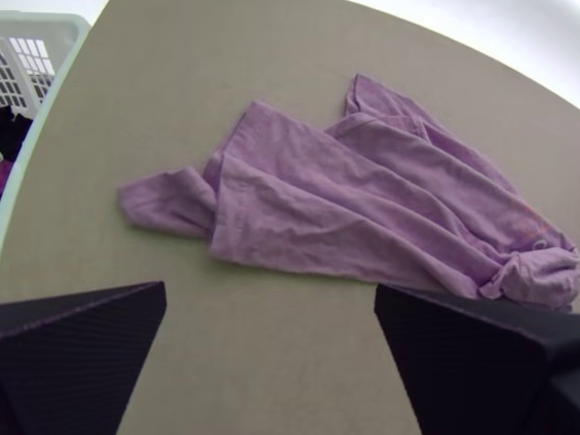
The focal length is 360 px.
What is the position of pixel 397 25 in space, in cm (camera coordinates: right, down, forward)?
(15.4, -26.5, 42.5)

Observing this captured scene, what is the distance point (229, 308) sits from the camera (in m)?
0.298

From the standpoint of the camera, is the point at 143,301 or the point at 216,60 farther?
the point at 216,60

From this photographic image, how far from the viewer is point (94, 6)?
49.9cm

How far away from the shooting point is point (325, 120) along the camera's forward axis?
14.21 inches

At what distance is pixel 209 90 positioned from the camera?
0.344 meters

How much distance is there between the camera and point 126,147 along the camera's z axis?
31.4 cm

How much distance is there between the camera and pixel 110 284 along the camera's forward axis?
281mm

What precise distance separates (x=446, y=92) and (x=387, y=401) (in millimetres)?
371

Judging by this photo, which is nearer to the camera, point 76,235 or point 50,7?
point 76,235

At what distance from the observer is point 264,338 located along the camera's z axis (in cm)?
29.8

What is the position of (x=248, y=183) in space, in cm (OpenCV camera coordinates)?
(-3.5, -2.9, 29.8)

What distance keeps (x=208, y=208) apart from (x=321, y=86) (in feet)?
0.620

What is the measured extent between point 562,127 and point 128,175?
648mm

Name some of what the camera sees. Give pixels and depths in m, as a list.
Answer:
- white basket (82, 31): 0.339 m
- shirt (356, 197): 0.328 m

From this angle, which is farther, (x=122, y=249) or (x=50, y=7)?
(x=50, y=7)

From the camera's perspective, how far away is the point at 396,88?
0.393 metres

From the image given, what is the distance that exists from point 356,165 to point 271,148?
0.283 ft
